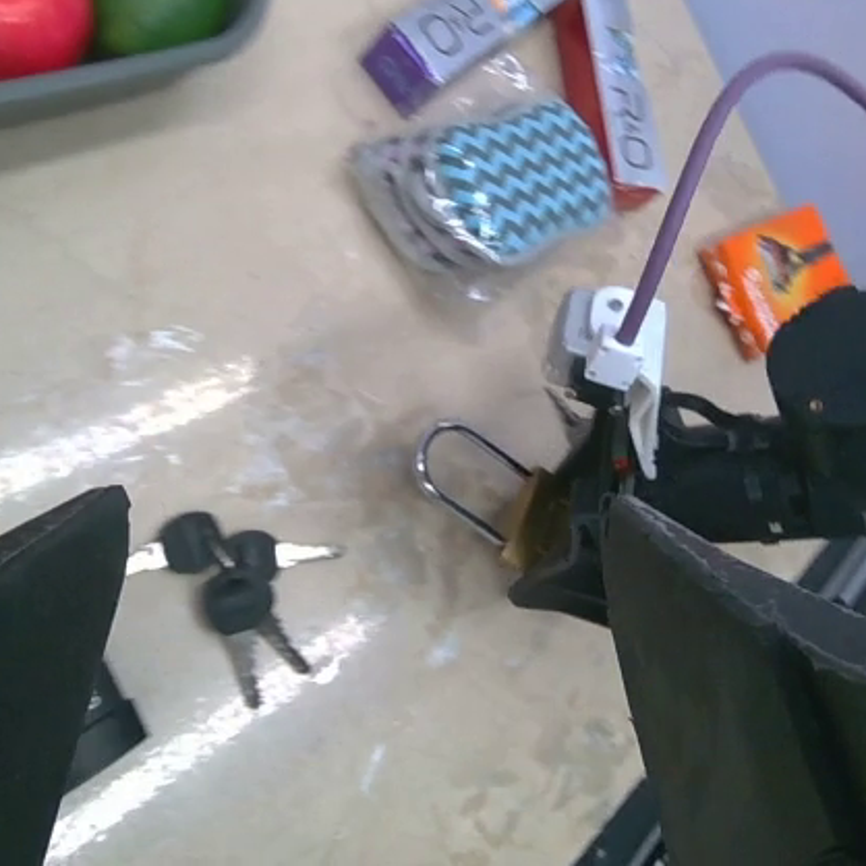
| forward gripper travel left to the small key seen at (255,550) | 108 mm. |
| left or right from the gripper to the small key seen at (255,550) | Left. |
